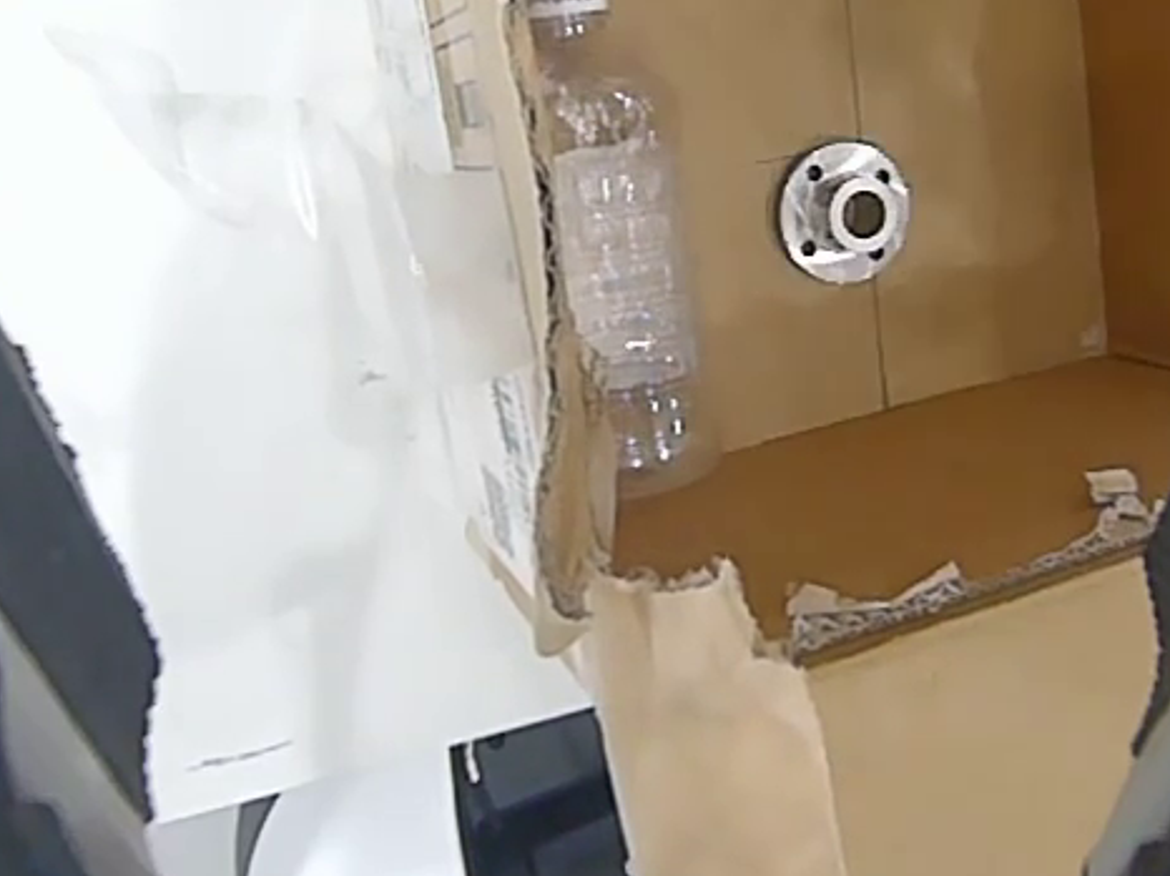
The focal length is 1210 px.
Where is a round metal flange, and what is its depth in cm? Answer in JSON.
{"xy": [837, 204], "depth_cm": 46.9}
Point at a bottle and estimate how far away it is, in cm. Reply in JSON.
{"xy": [616, 176], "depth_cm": 41.2}
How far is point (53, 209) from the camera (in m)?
0.39
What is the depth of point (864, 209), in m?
0.48
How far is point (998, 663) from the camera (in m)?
0.33
